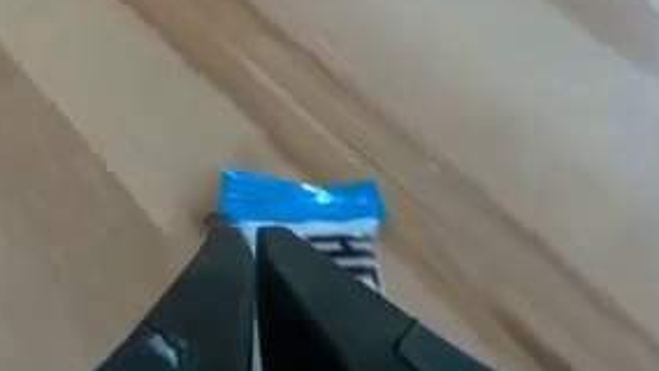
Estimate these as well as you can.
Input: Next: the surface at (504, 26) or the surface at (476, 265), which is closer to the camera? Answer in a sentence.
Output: Between the surface at (504, 26) and the surface at (476, 265), the one closer to the camera is the surface at (476, 265).
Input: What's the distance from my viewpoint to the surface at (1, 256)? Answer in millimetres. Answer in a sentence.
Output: Relative to the camera, the surface at (1, 256) sits at a depth of 152 mm.
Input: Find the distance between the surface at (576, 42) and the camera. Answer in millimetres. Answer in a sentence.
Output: The image puts the surface at (576, 42) at a depth of 187 mm.
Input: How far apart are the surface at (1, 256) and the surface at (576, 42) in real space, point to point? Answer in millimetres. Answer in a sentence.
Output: The Euclidean distance from the surface at (1, 256) to the surface at (576, 42) measures 140 mm.
